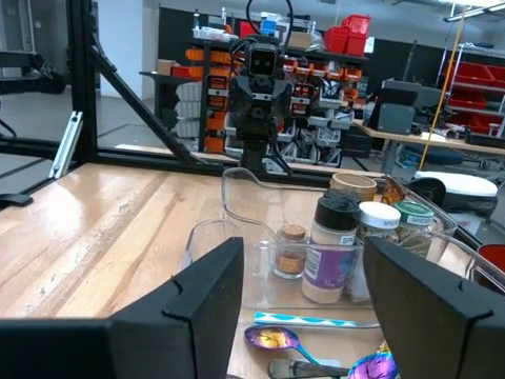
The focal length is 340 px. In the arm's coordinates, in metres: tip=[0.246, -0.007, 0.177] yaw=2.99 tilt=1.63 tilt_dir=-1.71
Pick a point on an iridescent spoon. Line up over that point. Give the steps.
Iridescent spoon: at (269, 337)
Going straight down, the gripper lands: below the image
Error right in the image ≈ 0.009 m
Error up in the image ≈ 0.148 m
Image right, in the arm's axes = (cos(yaw), sin(yaw)) = (cos(2.99), sin(2.99)) = (-0.989, 0.151)
Image up, in the arm's axes = (-sin(yaw), cos(yaw)) = (-0.151, -0.989)
Move = error right · image right + error up · image up = 0.009 · (-0.989, 0.151) + 0.148 · (-0.151, -0.989) = (-0.031, -0.145) m
Goal = tip + move = (0.246, -0.007) + (-0.031, -0.145) = (0.215, -0.152) m
Distance to move = √((-0.031)² + (-0.145)²) = 0.148 m
Lined up before moving (within 0.02 m)? 0.148 ≥ 0.02, so no
